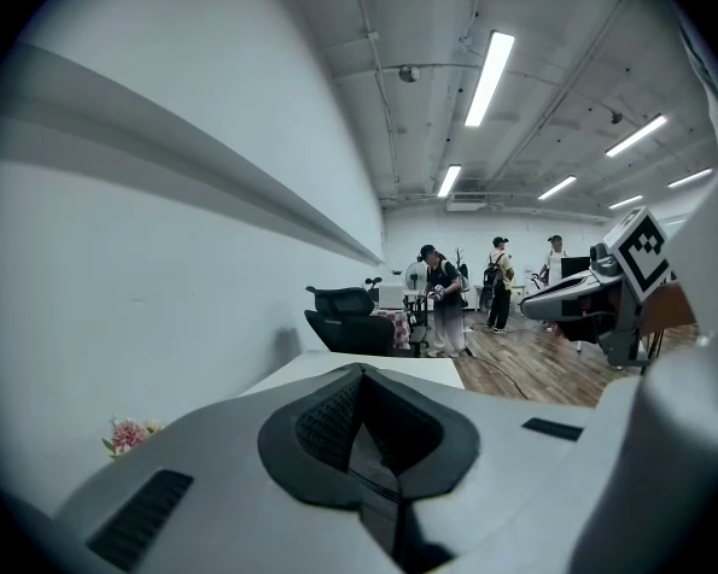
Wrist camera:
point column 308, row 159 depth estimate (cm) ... 86.2
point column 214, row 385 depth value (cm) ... 48.7
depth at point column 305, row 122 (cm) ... 80.6
